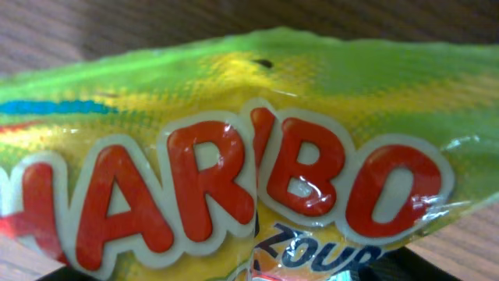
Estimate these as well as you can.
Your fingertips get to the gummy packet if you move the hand 2.1 centimetres to the right, 4.9 centimetres up and 1.6 centimetres back.
